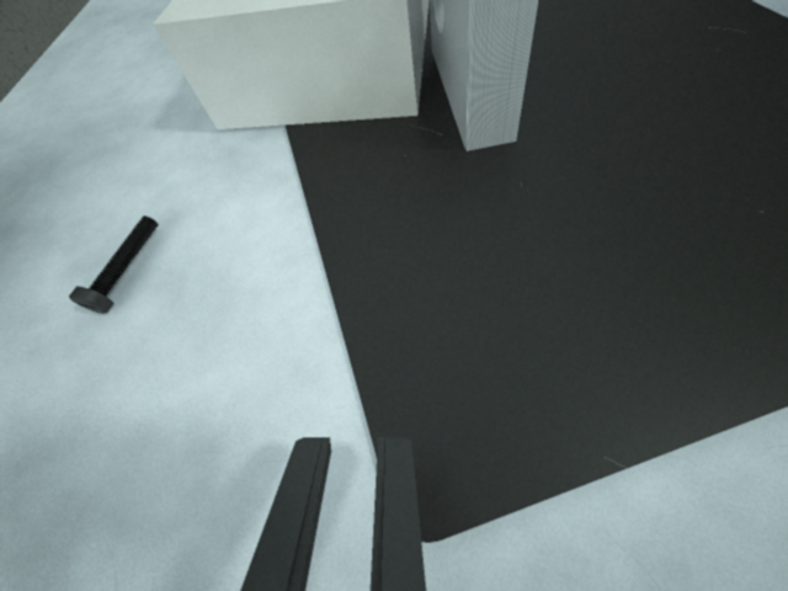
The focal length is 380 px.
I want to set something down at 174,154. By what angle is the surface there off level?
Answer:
~0 deg
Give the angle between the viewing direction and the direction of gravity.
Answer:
~32 deg
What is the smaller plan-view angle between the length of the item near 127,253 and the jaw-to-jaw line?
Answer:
~75 deg
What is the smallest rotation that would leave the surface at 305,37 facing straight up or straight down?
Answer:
~90 deg
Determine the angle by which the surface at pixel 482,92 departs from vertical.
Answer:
~0 deg
